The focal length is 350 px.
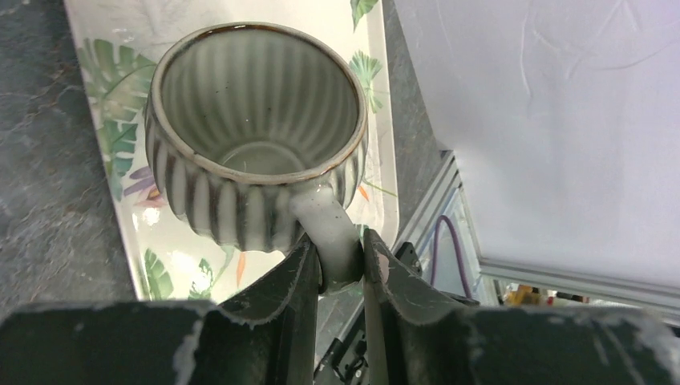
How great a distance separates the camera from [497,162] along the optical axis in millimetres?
569

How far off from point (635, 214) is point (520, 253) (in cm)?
21.4

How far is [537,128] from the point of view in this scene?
497 millimetres

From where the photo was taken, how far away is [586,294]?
62.6 centimetres

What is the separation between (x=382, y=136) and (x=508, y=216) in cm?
34.7

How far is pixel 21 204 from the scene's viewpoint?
0.183 metres

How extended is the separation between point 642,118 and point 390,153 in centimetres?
31.4

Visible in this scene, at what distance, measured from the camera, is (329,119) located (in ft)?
0.560

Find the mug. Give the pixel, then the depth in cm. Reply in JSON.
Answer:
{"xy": [257, 137], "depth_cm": 19.1}

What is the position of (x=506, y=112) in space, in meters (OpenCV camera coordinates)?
(0.235, -0.118, 0.503)

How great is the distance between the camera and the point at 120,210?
0.202 meters

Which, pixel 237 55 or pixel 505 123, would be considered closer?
pixel 237 55

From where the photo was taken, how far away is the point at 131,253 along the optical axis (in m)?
0.210

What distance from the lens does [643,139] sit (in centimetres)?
43.8

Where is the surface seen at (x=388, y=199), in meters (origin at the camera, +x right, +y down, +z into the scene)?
(0.055, 0.007, 0.444)

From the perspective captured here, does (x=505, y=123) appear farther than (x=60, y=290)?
Yes

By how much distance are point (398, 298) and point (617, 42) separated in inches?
18.51

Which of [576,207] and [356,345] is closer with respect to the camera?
[356,345]
